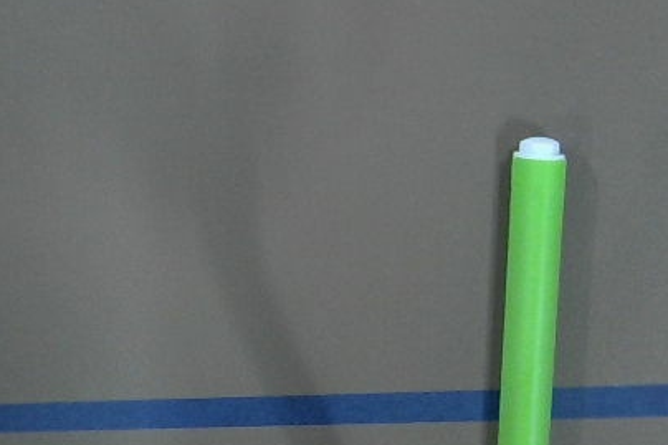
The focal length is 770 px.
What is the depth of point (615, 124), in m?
0.238
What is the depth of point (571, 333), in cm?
24.2
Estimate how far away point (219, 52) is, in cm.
25.3
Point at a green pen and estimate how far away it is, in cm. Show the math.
Position in the image: (536, 202)
Endpoints: (504, 322), (554, 325)
Apparent size = sqrt((554 - 504)**2 + (325 - 322)**2) = 50 px
Actual size ~ 1.5 cm
Distance from the camera = focal length * actual size / apparent size = 770 * 1.5 / 50 = 23.1 cm
